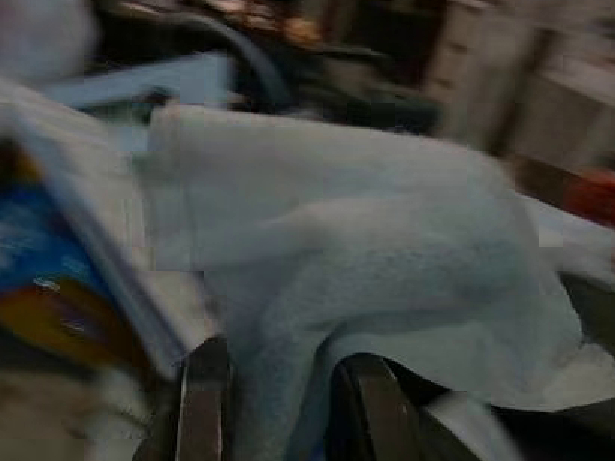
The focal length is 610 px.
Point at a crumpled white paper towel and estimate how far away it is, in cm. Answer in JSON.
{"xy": [347, 234], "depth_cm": 9.8}
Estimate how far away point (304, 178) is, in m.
0.105
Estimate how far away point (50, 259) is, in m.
0.235
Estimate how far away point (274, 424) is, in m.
0.094
